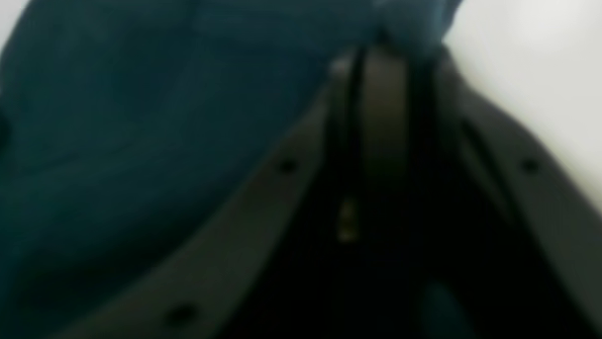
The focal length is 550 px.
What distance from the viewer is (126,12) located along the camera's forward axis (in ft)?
0.437

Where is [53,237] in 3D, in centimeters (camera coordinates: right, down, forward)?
(-5.4, 1.4, 13.9)

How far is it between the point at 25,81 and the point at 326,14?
2.85 inches

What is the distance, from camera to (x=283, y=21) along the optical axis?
0.124 metres

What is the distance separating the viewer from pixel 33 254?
140 mm

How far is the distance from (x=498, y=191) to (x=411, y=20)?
0.057 m

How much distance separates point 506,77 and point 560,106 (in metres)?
0.013

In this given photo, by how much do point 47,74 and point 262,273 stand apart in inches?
3.80

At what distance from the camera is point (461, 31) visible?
120 millimetres

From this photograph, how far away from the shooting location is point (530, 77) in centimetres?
11.4

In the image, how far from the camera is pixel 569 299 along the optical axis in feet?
0.190

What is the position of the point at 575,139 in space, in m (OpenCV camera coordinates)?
(0.059, -0.006, 0.111)

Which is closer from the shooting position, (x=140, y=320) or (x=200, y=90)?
(x=140, y=320)

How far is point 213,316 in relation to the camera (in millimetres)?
62

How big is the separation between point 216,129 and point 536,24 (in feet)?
0.249

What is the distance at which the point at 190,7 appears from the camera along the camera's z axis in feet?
0.424

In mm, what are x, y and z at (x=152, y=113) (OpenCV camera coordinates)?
(-33, -13, 135)

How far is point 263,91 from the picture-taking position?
12.8 centimetres
